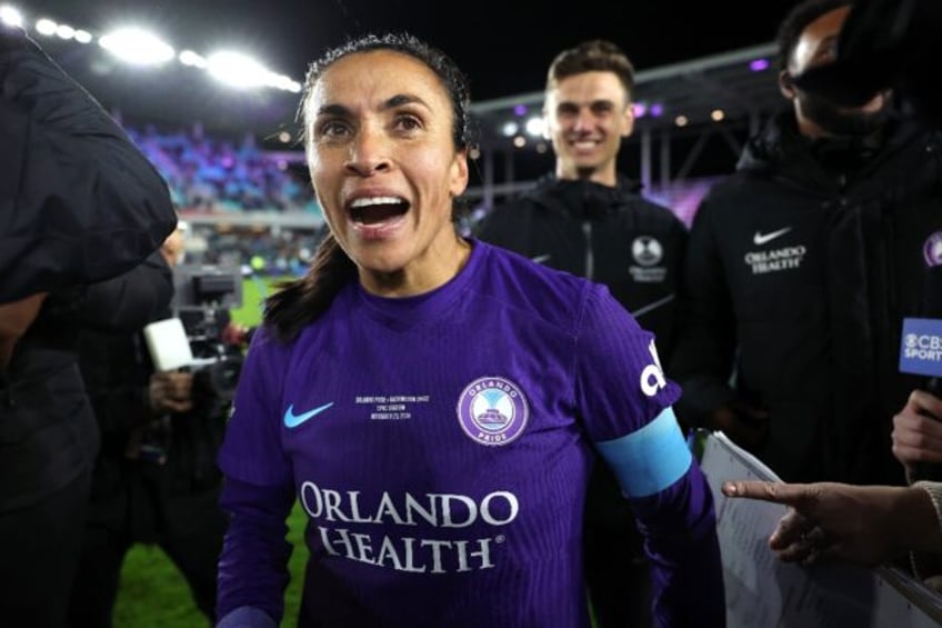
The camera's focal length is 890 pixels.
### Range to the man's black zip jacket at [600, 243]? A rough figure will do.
1.6 m

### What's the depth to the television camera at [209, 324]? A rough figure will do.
1.9 m

